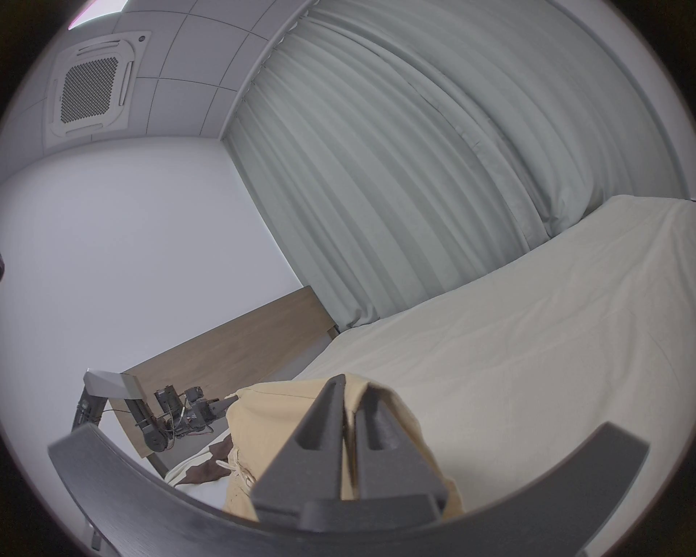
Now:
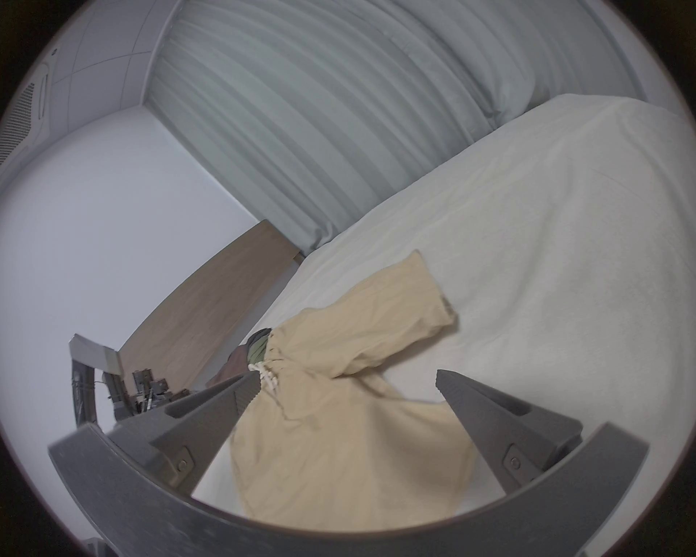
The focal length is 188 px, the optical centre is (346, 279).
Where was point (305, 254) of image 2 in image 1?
[339, 329]
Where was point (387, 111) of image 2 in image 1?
[449, 211]
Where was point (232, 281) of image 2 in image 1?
[262, 341]
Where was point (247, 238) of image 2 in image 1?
[287, 301]
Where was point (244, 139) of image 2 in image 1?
[307, 207]
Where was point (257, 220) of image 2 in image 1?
[301, 284]
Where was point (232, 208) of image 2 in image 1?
[280, 267]
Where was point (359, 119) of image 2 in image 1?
[420, 214]
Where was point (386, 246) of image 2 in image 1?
[436, 373]
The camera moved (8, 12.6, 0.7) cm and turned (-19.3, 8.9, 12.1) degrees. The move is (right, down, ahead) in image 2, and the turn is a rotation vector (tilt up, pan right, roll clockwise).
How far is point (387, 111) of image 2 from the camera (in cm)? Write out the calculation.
Match in image 1: (449, 211)
Lens distortion: too large to triangulate
Depth by eye ≈ 73.4 cm
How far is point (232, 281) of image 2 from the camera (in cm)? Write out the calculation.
Match in image 1: (262, 341)
Lens distortion: too large to triangulate
Depth by eye ≈ 107.0 cm
